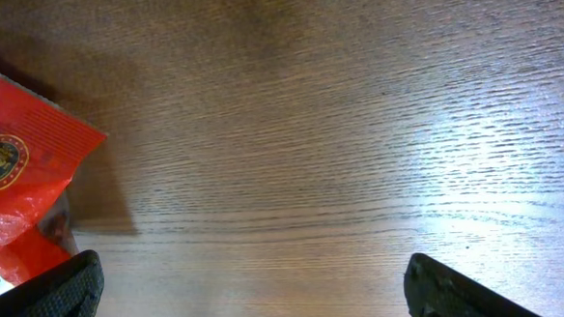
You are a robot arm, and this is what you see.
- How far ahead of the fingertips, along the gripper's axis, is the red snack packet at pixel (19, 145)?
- 6.0 centimetres forward.
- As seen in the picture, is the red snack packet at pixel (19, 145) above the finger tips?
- Yes.
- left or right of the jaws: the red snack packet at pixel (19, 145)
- Left for the red snack packet at pixel (19, 145).
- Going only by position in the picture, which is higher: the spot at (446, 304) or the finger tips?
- The finger tips are higher in the picture.
